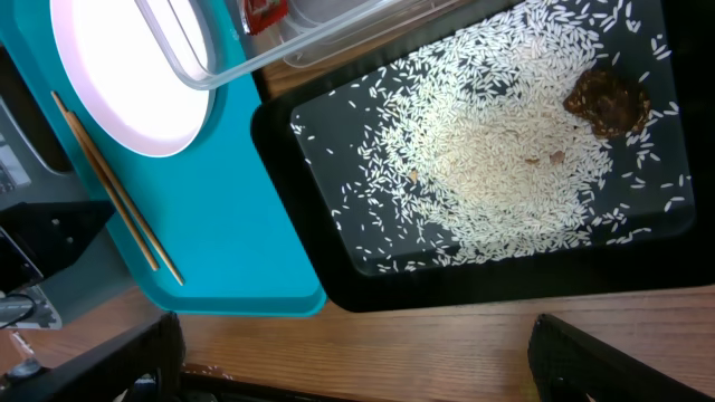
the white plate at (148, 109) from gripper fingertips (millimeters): 355
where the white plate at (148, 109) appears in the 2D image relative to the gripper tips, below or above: above
